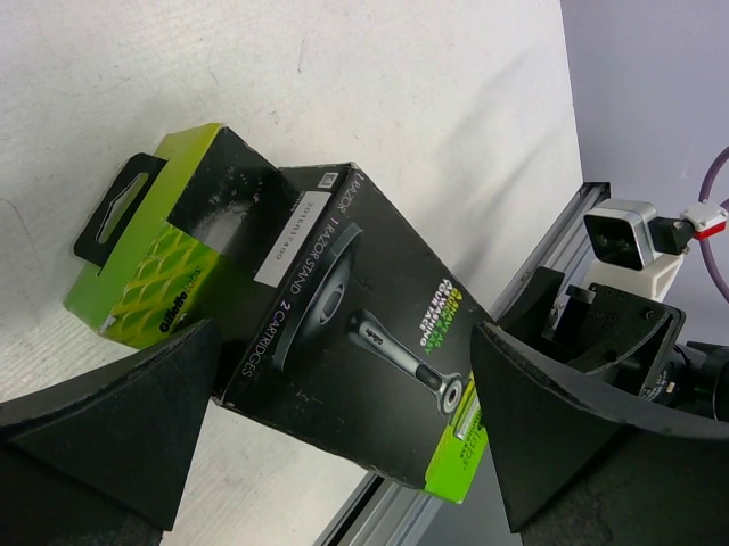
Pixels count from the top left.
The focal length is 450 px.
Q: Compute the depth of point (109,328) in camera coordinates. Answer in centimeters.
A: It's roughly 16.4 centimeters from the lens.
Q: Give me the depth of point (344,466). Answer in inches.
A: The camera is 13.7 inches from point (344,466).
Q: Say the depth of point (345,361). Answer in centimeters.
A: That's 17.8 centimeters.
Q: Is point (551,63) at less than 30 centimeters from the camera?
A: no
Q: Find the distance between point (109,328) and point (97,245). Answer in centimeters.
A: roughly 4.5 centimeters
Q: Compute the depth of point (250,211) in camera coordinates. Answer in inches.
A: Around 7.8 inches.
